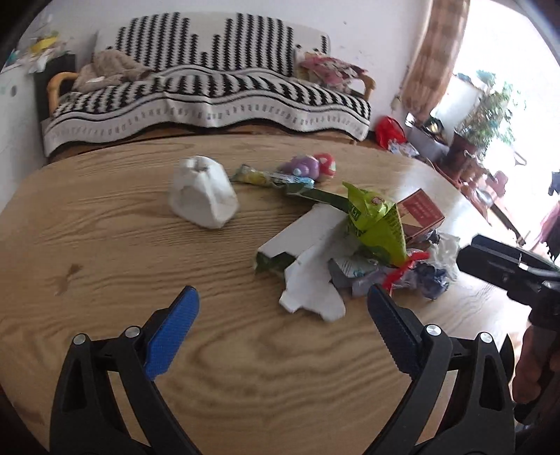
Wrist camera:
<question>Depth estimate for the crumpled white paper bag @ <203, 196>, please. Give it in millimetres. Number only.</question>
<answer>194</answer>
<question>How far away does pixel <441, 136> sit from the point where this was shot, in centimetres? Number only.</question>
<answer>199.8</answer>
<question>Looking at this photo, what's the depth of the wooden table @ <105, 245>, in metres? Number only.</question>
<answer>0.167</answer>
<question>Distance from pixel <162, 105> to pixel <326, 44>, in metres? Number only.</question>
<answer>1.250</answer>
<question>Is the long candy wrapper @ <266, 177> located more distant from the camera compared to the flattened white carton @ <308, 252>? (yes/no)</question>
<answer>yes</answer>
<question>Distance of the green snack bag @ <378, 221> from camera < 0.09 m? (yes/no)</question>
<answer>no</answer>
